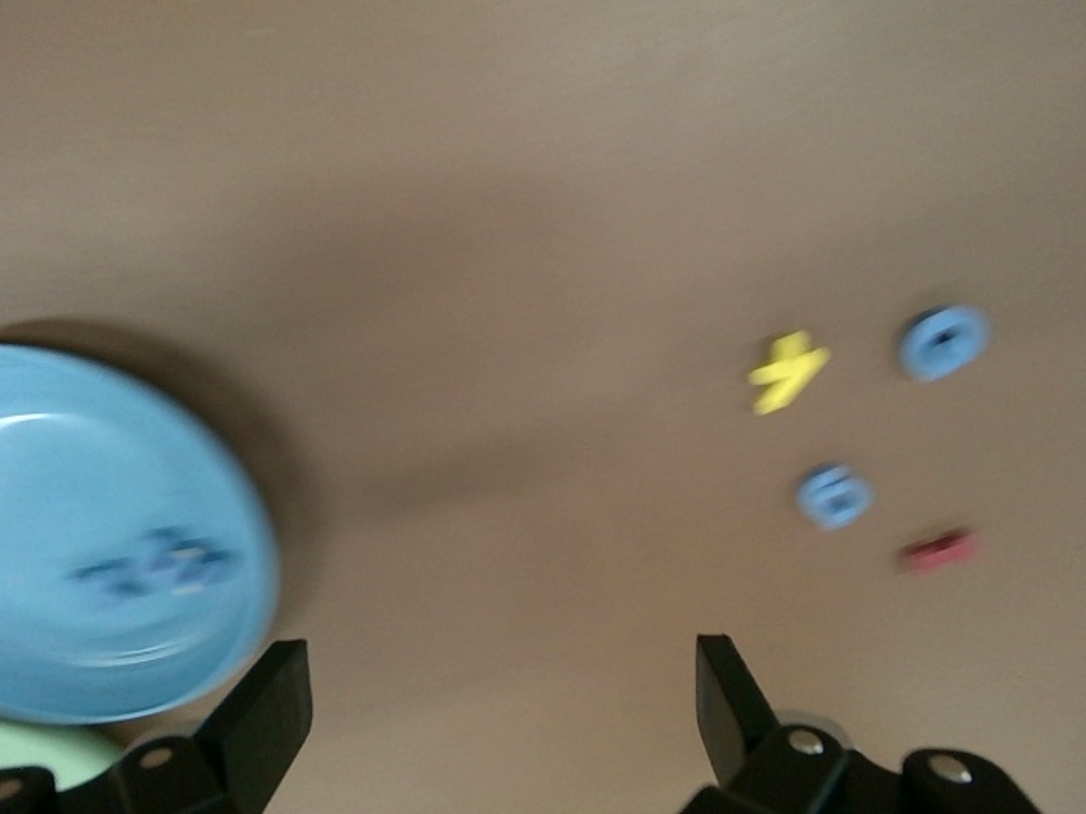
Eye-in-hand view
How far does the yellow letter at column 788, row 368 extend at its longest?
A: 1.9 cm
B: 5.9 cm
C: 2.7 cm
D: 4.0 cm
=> D
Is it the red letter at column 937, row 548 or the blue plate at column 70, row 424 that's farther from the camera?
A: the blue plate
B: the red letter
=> B
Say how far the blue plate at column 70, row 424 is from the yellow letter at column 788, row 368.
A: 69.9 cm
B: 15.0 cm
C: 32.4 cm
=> C
